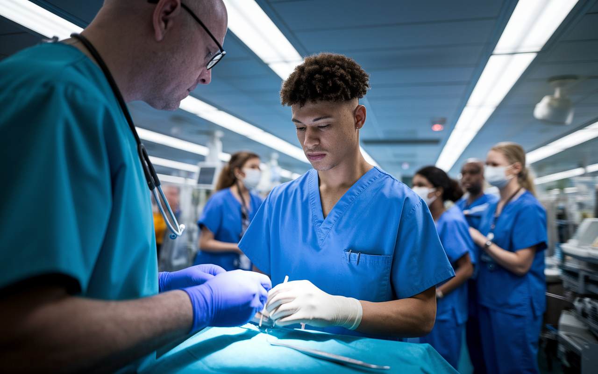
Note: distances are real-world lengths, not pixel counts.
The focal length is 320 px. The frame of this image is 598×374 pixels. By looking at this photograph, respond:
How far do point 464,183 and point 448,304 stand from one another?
1.66 meters

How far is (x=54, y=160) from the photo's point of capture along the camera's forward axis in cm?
49

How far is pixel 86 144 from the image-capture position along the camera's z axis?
55 centimetres

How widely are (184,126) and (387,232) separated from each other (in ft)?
20.5

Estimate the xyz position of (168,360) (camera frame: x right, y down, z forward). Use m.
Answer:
(-0.31, 0.42, 0.77)

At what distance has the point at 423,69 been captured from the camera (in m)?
3.66

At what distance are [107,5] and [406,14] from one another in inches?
95.9

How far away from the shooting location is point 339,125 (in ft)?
3.92

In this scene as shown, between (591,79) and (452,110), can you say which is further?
(452,110)

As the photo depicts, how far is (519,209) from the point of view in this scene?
2.46 m

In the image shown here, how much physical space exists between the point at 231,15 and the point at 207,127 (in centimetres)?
427

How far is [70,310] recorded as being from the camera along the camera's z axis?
1.53ft

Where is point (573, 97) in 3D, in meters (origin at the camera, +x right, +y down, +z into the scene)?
(3.66, -1.19, 4.31)

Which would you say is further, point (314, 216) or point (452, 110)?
point (452, 110)

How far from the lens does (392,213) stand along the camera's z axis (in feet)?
3.84

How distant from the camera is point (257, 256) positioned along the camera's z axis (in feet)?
4.54

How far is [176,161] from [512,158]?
10688 mm

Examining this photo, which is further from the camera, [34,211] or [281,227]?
[281,227]

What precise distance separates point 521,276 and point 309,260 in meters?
1.99

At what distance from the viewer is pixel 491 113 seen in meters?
5.14

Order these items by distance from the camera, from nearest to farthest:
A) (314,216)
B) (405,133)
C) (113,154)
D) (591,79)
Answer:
(113,154) < (314,216) < (591,79) < (405,133)

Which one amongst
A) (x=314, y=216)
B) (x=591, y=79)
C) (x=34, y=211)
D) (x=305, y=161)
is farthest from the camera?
(x=305, y=161)

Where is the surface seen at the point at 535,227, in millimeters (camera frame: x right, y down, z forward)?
(1725, 295, 2361)
